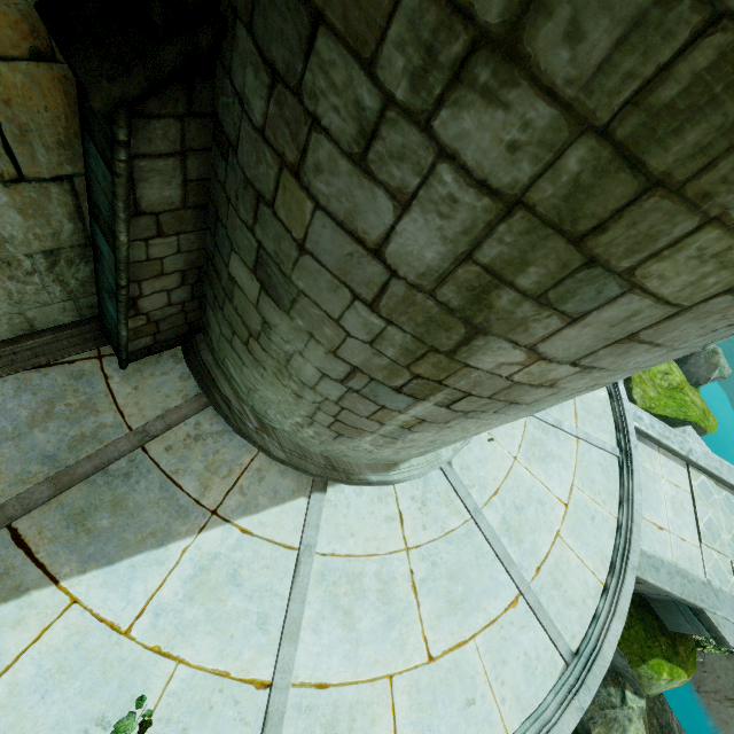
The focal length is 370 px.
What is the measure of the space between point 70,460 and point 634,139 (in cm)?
589

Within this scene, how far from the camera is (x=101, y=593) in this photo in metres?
4.09

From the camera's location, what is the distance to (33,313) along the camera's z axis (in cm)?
439

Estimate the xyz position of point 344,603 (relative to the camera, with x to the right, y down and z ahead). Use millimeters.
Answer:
(-307, 3247, 5031)

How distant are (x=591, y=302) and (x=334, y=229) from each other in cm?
155

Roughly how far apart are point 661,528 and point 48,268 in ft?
39.2

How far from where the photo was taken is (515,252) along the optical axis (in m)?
1.88

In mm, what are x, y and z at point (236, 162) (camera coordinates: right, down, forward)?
(-942, -1482, 2656)

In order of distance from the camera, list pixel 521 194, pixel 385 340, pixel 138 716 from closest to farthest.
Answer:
pixel 521 194, pixel 385 340, pixel 138 716

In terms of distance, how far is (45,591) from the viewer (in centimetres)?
393

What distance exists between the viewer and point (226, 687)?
4.20 metres

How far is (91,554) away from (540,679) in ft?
21.7

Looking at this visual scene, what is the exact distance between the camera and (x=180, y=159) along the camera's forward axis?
9.59ft

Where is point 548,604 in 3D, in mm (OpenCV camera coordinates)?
(3111, 4073, 6281)

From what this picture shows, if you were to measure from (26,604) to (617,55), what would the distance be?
6.19m

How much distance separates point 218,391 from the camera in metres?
5.37

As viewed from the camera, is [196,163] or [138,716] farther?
[138,716]

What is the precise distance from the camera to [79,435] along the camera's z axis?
181 inches

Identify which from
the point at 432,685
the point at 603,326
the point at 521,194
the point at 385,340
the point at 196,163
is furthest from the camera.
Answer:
the point at 432,685

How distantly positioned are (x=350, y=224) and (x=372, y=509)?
468 centimetres

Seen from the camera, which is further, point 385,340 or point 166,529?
point 166,529

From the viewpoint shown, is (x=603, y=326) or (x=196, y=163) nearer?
(x=603, y=326)

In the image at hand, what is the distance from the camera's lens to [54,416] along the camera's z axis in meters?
4.57
